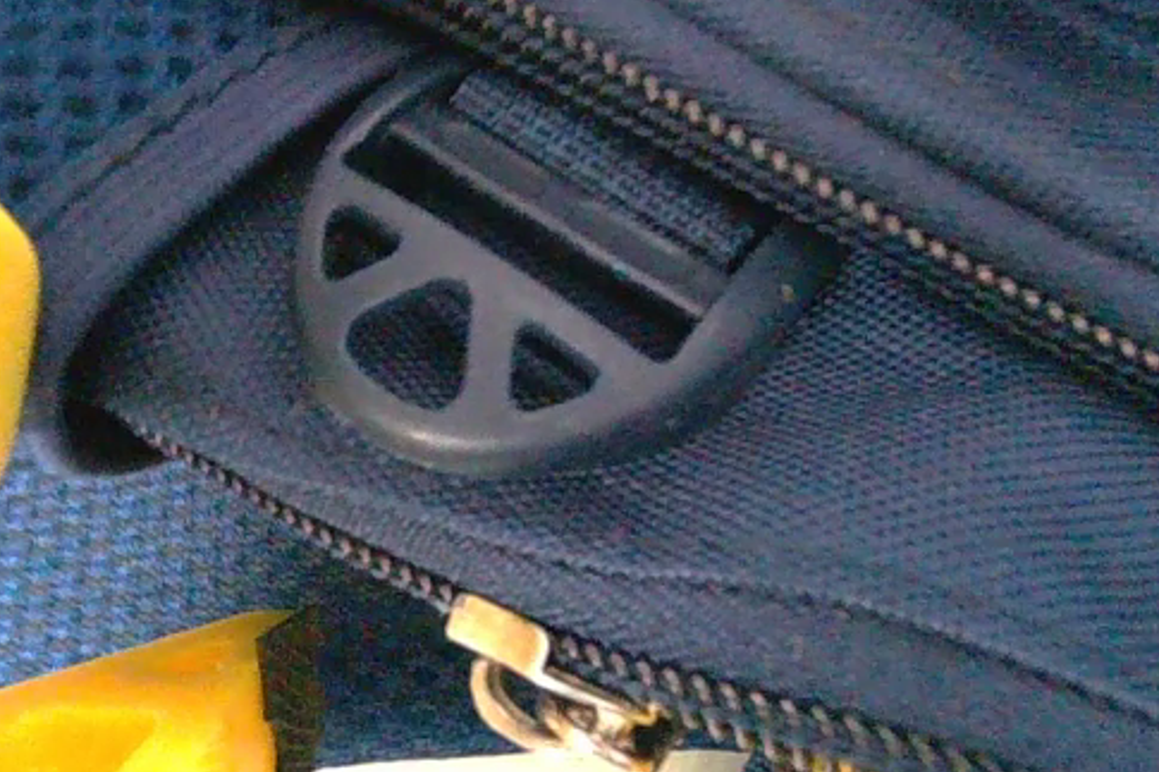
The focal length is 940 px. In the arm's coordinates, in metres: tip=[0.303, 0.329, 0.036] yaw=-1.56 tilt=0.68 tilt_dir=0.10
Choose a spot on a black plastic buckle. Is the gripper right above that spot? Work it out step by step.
Black plastic buckle: pixel (500, 326)
Spot straight below the gripper: (544, 663)
Offset right in the image ≈ -0.001 m
Offset up in the image ≈ 0.027 m
Image right, in the arm's axes = (cos(yaw), sin(yaw)) = (cos(-1.56), sin(-1.56)) = (0.011, -1.000)
Image up, in the arm's axes = (-sin(yaw), cos(yaw)) = (1.000, 0.011)
Move = offset right · image right + offset up · image up = -0.001 · (0.011, -1.000) + 0.027 · (1.000, 0.011) = (0.027, 0.001) m
Target = tip + move = (0.303, 0.329) + (0.027, 0.001) = (0.330, 0.330) m
Length of the move = √(0.027² + 0.001²) = 0.027 m
Lined up (within 0.02 m)? 0.027 ≥ 0.02, so no
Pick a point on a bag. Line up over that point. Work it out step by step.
Bag: pixel (861, 146)
Spot straight below the gripper: (544, 663)
Offset right in the image ≈ 0.025 m
Offset up in the image ≈ 0.041 m
Image right, in the arm's axes = (cos(yaw), sin(yaw)) = (cos(-1.56), sin(-1.56)) = (0.011, -1.000)
Image up, in the arm's axes = (-sin(yaw), cos(yaw)) = (1.000, 0.011)
Move = offset right · image right + offset up · image up = 0.025 · (0.011, -1.000) + 0.041 · (1.000, 0.011) = (0.041, -0.025) m
Target = tip + move = (0.303, 0.329) + (0.041, -0.025) = (0.344, 0.304) m
Length of the move = √(0.041² + (-0.025)²) = 0.048 m
Lined up to begin with (within 0.02 m)? 0.048 ≥ 0.02, so no
